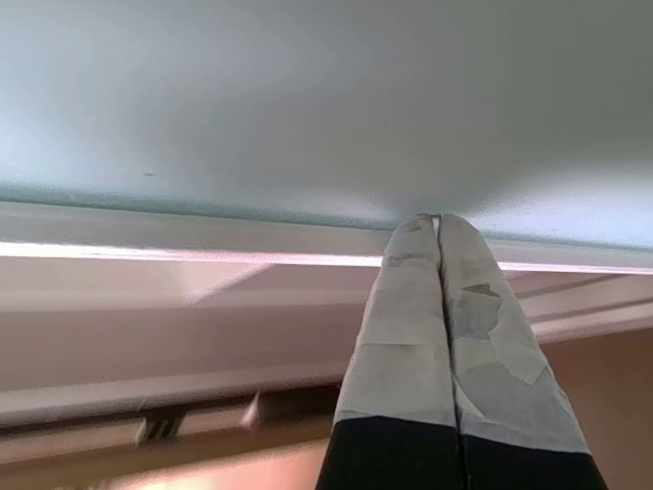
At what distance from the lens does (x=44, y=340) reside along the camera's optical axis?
0.682 m

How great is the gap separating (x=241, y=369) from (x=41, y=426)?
259 mm

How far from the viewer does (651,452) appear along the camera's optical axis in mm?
734

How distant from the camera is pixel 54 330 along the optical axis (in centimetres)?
69.0

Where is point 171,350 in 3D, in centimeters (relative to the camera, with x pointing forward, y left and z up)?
(76.3, 20.1, -13.9)

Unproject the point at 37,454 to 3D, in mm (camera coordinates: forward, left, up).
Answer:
(759, 371, -271)

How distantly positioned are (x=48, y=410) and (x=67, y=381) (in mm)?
36

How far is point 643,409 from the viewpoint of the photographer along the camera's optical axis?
746 millimetres

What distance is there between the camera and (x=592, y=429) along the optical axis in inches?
31.73

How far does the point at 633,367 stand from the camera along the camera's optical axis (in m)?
0.762

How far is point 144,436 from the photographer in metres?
0.841

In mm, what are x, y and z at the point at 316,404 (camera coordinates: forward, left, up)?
(1014, 16, -285)

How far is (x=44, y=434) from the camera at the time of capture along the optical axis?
2.500 ft

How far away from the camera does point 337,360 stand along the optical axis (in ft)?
2.807

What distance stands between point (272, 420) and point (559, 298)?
501 mm
